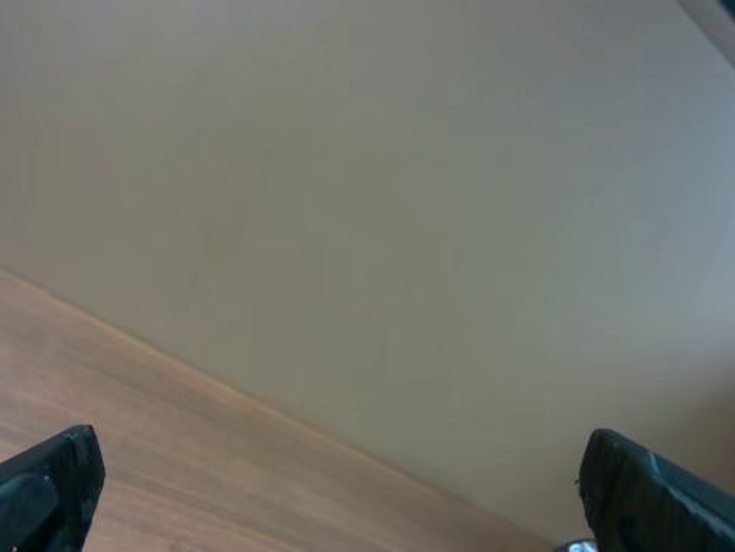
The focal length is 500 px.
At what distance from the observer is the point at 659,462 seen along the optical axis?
0.079 metres

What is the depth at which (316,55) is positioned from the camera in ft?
1.876

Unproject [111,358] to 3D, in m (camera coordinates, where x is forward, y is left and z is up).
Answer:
(0.583, 0.309, -0.099)

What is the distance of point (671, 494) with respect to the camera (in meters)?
0.072

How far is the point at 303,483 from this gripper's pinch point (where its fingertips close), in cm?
56.1

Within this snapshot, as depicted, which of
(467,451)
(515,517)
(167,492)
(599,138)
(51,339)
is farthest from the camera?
(515,517)

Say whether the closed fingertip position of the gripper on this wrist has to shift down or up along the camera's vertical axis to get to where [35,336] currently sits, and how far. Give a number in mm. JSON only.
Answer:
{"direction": "down", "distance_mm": 33}

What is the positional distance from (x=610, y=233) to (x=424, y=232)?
0.268 m

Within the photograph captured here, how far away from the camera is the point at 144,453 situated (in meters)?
0.488

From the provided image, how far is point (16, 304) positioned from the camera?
558 mm

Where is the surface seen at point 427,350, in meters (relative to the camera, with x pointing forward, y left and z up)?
(0.724, -0.087, -0.108)

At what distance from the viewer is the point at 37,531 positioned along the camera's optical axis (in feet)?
0.245

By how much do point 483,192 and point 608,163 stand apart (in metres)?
0.176

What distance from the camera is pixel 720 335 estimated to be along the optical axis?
791mm

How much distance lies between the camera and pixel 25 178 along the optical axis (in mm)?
570

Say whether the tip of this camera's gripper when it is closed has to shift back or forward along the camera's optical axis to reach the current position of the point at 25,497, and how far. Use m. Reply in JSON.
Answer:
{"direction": "back", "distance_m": 0.025}

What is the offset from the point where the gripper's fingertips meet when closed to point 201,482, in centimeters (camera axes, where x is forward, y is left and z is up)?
(40.8, 16.7, -17.8)

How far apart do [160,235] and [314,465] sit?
1.176 ft

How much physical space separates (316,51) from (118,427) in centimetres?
46.3

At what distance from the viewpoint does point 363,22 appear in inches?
22.34

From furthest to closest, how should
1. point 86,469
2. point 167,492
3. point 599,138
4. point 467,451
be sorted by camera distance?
point 467,451 > point 599,138 > point 167,492 > point 86,469

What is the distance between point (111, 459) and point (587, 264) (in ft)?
2.102

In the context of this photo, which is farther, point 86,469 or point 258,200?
point 258,200

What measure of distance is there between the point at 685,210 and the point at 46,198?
84.6cm

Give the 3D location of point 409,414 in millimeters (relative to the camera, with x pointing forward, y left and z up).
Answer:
(756, -63, -210)

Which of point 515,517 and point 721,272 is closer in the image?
point 721,272

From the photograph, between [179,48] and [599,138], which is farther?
[599,138]
